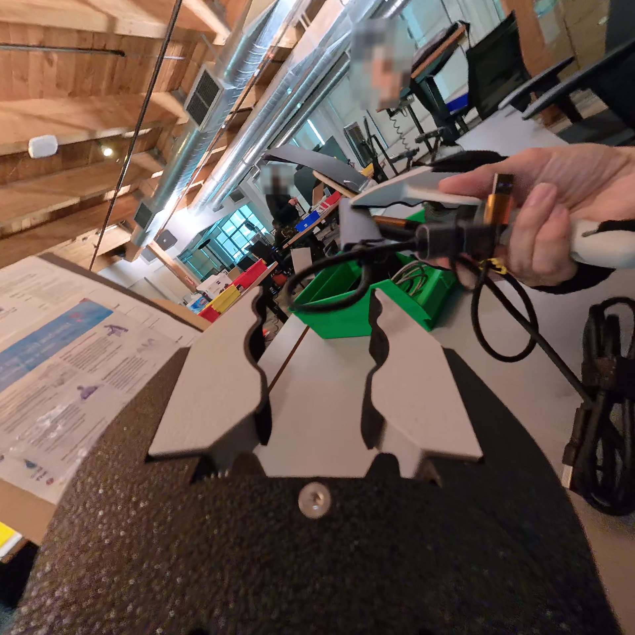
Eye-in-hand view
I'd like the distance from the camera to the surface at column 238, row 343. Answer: 3.7 in
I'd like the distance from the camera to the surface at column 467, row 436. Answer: 2.6 in
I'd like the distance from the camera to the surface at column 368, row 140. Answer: 89.2 in
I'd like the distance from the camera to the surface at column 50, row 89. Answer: 107.7 in
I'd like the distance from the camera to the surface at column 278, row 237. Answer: 159.7 in
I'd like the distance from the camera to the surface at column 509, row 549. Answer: 1.7 in
